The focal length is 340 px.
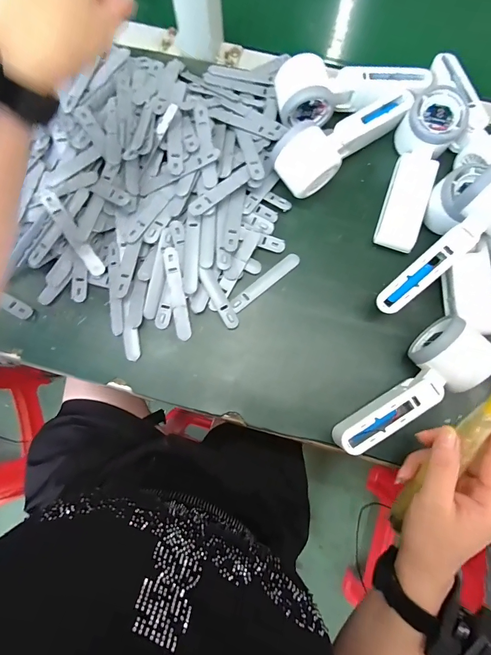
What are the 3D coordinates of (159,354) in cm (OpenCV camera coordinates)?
(-8.9, 2.8, 34.6)

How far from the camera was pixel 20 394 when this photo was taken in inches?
35.83

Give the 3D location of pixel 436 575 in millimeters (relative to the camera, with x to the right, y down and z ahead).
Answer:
(143, 186, 253)

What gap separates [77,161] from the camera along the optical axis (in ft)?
1.18

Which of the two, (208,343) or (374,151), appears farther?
(374,151)

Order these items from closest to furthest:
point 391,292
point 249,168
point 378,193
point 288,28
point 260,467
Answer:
point 391,292 → point 249,168 → point 378,193 → point 260,467 → point 288,28

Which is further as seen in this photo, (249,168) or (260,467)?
(260,467)

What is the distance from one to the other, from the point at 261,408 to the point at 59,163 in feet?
1.10

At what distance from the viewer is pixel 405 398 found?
0.983 ft

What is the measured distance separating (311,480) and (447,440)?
33.62 inches

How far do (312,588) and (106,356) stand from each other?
92.9 cm

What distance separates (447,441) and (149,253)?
0.32 metres

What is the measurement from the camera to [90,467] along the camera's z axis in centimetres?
46.5

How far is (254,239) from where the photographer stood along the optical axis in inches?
14.32

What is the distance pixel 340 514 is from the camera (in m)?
0.95

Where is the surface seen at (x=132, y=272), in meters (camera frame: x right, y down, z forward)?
(-0.116, -0.056, 0.346)

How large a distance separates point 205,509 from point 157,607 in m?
0.15

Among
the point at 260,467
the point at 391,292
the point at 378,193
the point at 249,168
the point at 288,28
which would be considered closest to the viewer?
the point at 391,292

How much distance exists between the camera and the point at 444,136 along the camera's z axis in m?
0.35

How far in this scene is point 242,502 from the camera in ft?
1.37

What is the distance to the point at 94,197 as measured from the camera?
1.139ft

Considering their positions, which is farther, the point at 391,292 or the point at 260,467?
the point at 260,467

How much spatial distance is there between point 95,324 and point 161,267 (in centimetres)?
9.2
